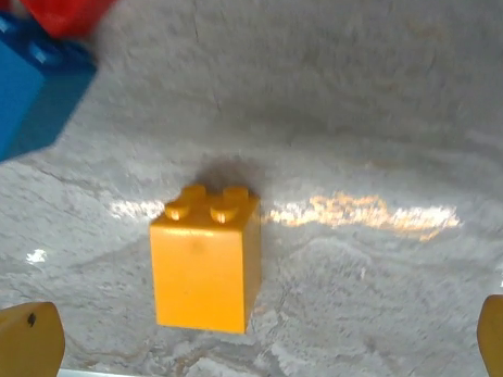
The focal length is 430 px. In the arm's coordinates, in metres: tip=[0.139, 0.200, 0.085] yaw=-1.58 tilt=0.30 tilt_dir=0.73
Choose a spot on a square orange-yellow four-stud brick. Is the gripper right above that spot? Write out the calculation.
Square orange-yellow four-stud brick: at (205, 235)
Where the gripper would land: (307, 212)
Error right in the image ≈ -0.028 m
Error up in the image ≈ 0.003 m
Image right, in the arm's axes = (cos(yaw), sin(yaw)) = (cos(-1.58), sin(-1.58)) = (-0.009, -1.000)
Image up, in the arm's axes = (-sin(yaw), cos(yaw)) = (1.000, -0.009)
Move = error right · image right + error up · image up = -0.028 · (-0.009, -1.000) + 0.003 · (1.000, -0.009) = (0.003, 0.028) m
Goal = tip + move = (0.139, 0.200) + (0.003, 0.028) = (0.142, 0.228) m
Length of the move = √(0.003² + 0.028²) = 0.028 m
Lined up (within 0.02 m)? 0.028 ≥ 0.02, so no
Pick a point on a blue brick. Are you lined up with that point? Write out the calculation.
Blue brick: at (8, 89)
Where the gripper would land: (307, 212)
Error right in the image ≈ -0.090 m
Error up in the image ≈ 0.049 m
Image right, in the arm's axes = (cos(yaw), sin(yaw)) = (cos(-1.58), sin(-1.58)) = (-0.009, -1.000)
Image up, in the arm's axes = (-sin(yaw), cos(yaw)) = (1.000, -0.009)
Move = error right · image right + error up · image up = -0.090 · (-0.009, -1.000) + 0.049 · (1.000, -0.009) = (0.050, 0.090) m
Goal = tip + move = (0.139, 0.200) + (0.050, 0.090) = (0.189, 0.290) m
Length of the move = √(0.050² + 0.090²) = 0.103 m
Lined up (within 0.02 m)? 0.103 ≥ 0.02, so no
